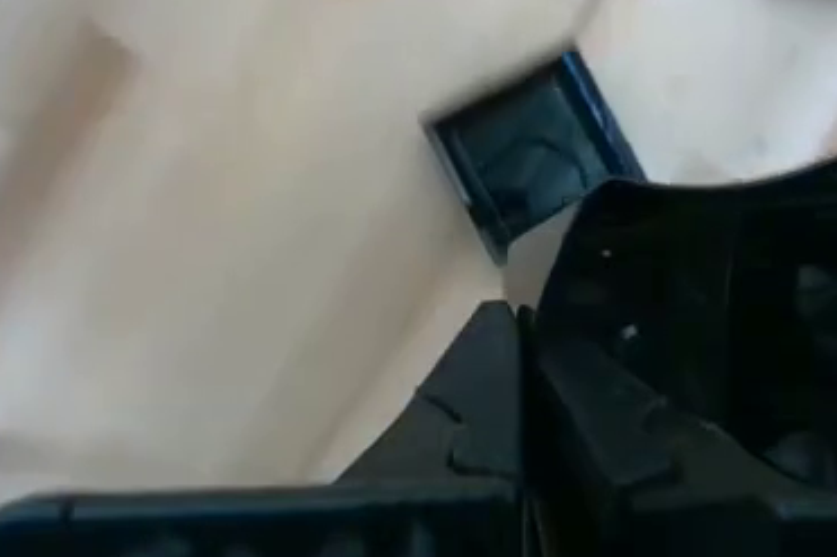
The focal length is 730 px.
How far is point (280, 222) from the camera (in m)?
0.280
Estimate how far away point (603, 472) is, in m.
0.064
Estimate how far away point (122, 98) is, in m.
0.282
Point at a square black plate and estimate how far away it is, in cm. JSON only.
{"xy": [531, 145], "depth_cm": 26.7}
